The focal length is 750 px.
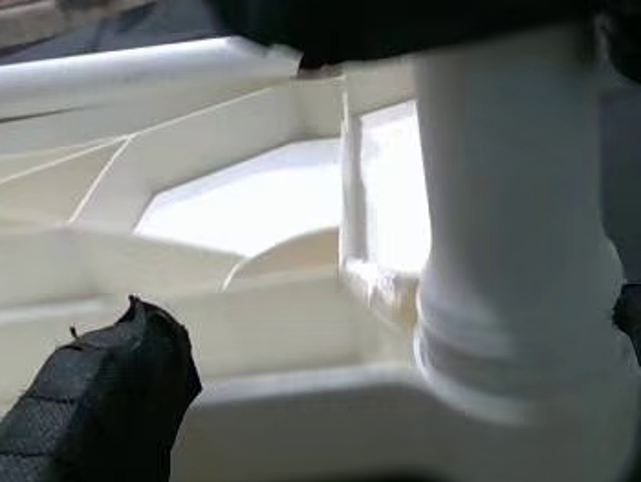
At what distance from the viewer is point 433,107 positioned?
0.474 ft

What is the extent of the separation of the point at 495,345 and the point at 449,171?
1.59 inches

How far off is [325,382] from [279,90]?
0.820ft

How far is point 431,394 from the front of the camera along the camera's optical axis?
0.173m

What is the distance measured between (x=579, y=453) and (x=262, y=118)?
27.1cm

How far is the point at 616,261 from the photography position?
16.1cm

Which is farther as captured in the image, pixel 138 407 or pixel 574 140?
pixel 574 140

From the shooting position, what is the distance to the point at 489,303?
0.520ft

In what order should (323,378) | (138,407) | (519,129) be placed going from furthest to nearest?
(323,378) > (519,129) > (138,407)

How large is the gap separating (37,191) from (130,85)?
0.101m

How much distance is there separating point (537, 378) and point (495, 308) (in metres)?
0.019

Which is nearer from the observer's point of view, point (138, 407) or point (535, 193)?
point (138, 407)

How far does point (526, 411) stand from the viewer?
164mm

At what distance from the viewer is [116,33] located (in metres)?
0.778

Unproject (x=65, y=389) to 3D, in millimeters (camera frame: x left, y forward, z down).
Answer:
(26, 78, 15)

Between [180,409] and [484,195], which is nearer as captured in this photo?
[180,409]

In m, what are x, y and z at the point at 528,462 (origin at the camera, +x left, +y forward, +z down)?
(-0.048, 0.168, 0.051)

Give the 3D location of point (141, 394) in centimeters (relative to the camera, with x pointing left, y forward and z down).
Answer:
(2.0, 8.7, 1.8)

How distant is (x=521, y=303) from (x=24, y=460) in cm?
11.2

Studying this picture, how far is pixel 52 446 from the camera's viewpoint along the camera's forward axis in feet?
0.227

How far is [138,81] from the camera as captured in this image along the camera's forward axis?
0.421 m

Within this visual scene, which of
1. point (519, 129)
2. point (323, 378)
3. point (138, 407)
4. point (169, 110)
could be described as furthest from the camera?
point (169, 110)

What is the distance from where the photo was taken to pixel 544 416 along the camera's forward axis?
16.3cm
